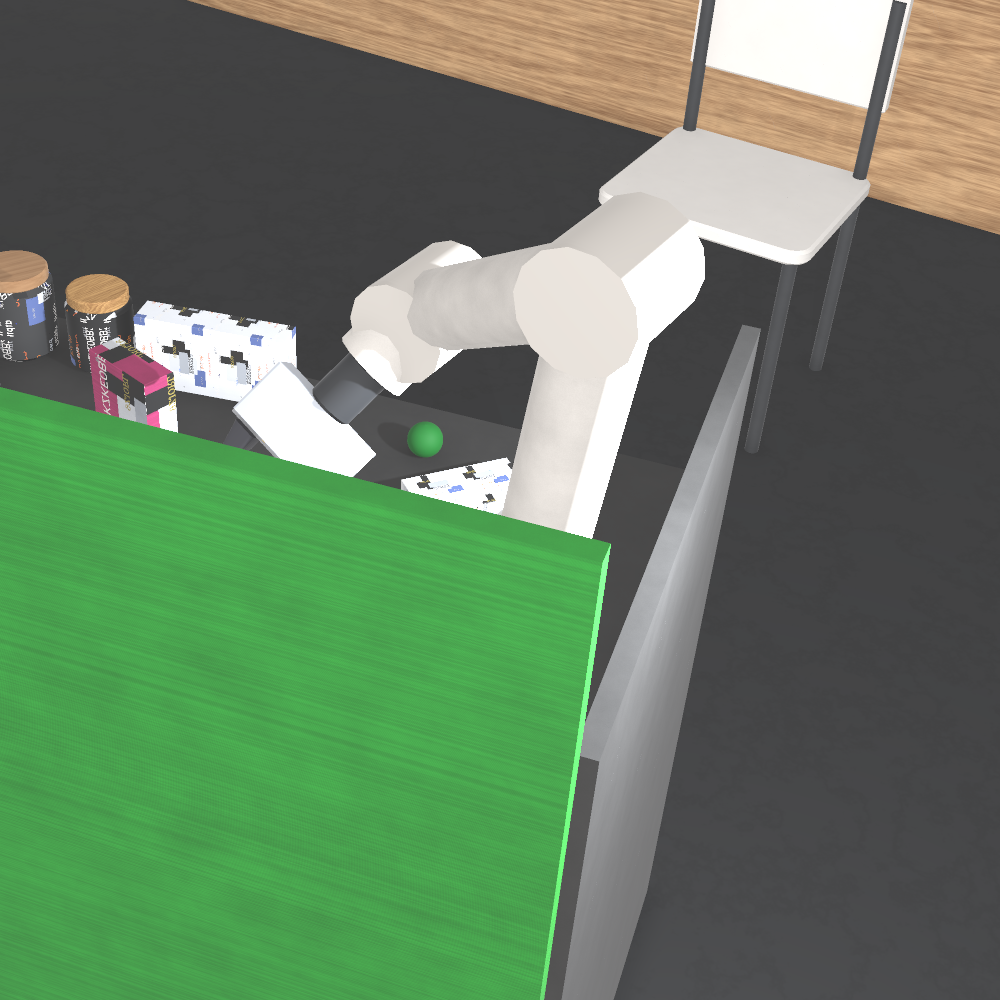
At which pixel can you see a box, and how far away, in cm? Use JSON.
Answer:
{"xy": [212, 348], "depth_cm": 171.2}

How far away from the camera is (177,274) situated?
11.365 feet

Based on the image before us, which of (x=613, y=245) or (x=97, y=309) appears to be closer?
(x=613, y=245)

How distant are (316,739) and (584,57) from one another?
3519 mm

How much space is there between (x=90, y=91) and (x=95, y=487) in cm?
356.4

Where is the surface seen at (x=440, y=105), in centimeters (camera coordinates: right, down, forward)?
(-17.3, -114.4, 434.3)

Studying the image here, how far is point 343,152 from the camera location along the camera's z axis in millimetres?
4046

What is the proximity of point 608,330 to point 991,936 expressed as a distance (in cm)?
152.0

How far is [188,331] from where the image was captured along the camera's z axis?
170.5 cm

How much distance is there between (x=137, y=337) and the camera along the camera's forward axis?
1.726 meters

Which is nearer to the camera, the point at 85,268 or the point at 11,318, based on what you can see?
the point at 11,318

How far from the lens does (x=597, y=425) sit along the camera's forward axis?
103.9cm

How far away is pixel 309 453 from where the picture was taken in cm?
131.6

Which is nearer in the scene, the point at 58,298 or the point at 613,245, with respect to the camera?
the point at 613,245

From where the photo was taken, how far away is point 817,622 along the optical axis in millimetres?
2647

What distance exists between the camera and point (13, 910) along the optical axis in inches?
52.72

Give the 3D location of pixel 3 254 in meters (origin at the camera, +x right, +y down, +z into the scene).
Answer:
(-0.587, -0.290, 1.769)

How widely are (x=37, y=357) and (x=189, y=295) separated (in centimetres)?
164.1

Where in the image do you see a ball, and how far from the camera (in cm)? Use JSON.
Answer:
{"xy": [425, 439], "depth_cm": 166.0}
